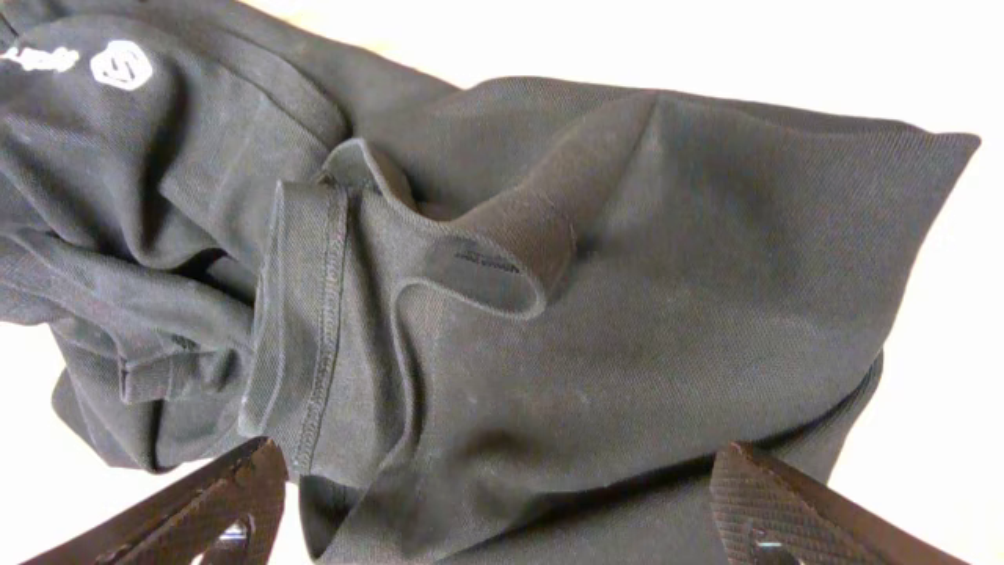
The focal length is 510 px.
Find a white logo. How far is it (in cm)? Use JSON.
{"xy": [120, 65], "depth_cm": 17.9}
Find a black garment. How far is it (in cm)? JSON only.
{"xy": [513, 284], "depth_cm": 14.7}
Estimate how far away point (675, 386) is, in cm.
15.1
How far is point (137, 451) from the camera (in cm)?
22.5
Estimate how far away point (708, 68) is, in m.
0.167
